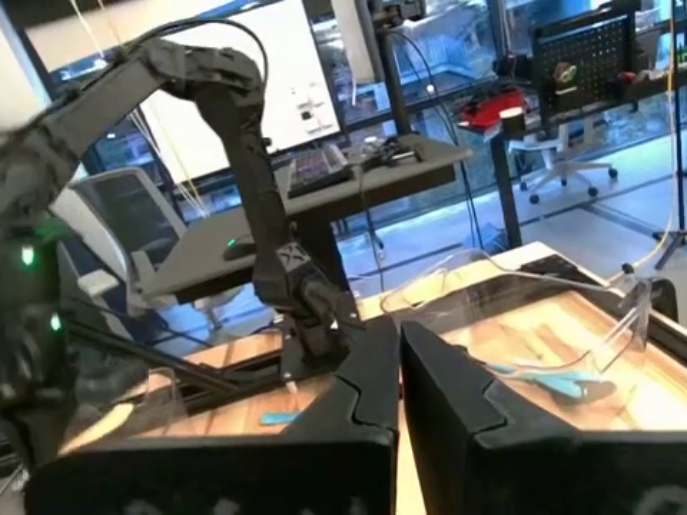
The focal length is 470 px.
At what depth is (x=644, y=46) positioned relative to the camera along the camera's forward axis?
204.9 cm

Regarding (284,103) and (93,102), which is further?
(284,103)

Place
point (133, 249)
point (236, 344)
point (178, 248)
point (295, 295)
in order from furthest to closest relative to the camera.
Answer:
point (133, 249)
point (178, 248)
point (236, 344)
point (295, 295)

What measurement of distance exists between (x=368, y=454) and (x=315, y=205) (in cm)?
98.0

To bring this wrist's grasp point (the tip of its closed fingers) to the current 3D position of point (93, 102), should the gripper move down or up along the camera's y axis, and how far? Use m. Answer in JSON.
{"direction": "up", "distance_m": 0.157}

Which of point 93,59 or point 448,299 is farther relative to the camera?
point 93,59

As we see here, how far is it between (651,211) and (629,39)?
1.164 m

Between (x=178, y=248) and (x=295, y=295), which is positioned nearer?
(x=295, y=295)

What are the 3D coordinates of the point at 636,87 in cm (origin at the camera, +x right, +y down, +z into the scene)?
(131.9, -76.4, 201.5)

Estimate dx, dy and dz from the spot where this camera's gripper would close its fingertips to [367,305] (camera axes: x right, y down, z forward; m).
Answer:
(0.024, 0.060, 0.654)

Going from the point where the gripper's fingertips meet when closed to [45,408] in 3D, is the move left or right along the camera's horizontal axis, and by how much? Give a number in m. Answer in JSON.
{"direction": "left", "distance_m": 0.259}

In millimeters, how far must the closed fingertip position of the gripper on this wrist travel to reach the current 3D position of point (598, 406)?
414

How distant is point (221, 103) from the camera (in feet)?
1.740

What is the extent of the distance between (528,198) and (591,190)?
0.433m

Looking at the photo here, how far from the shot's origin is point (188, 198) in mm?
3260

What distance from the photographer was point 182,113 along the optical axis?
304.4 centimetres

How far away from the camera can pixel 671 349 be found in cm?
46.9

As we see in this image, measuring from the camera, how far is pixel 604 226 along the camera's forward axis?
8.865 ft

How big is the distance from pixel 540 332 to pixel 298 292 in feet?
1.024

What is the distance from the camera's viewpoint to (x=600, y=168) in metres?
3.461

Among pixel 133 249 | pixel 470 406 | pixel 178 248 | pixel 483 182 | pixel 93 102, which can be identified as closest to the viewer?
pixel 470 406

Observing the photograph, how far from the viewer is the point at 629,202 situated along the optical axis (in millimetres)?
2901

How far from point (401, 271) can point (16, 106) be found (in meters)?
2.709

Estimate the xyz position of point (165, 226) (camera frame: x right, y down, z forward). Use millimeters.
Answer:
(-830, -144, 2204)

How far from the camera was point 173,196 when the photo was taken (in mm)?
3239

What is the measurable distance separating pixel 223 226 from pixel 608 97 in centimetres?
182.6

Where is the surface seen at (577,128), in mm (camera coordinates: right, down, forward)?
(1623, -898, 3129)
